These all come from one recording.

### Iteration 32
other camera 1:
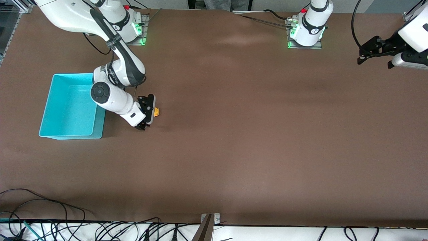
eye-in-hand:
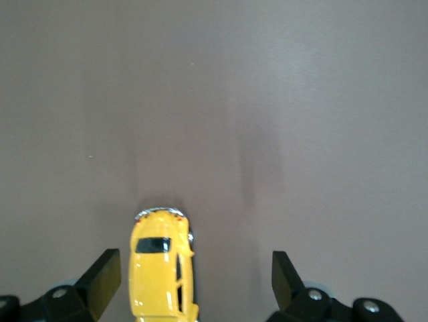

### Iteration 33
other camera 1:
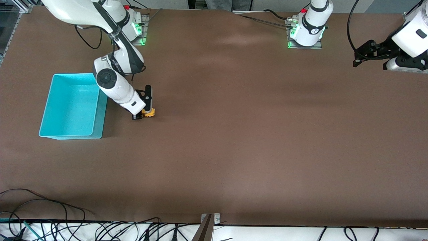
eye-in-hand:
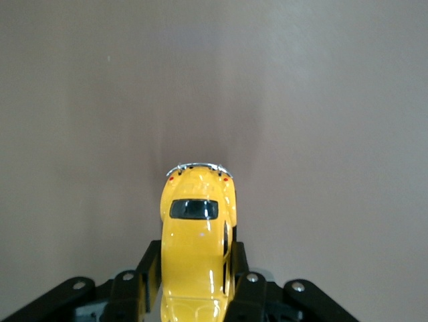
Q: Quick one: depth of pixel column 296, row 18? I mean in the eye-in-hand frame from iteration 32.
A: The depth is 20.1 centimetres.
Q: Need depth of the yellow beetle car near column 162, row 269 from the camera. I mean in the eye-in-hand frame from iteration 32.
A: Approximately 17.4 centimetres.
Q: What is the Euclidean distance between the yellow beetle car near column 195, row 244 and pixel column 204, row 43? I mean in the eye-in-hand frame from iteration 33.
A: Best guess: 13.3 centimetres.
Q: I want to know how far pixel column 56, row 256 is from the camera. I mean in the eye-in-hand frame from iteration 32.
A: Looks like 22.2 centimetres.
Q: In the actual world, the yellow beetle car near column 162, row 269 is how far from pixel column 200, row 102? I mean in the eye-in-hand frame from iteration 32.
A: About 12.8 centimetres.
